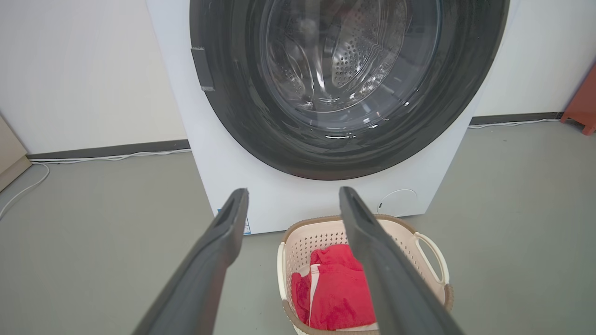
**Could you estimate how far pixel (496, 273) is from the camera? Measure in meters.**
0.548

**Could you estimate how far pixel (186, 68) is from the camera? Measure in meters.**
0.379

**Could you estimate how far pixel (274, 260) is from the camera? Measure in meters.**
0.602

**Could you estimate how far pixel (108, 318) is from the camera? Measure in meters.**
0.507

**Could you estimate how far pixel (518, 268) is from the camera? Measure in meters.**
0.555

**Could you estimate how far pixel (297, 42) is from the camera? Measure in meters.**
0.401

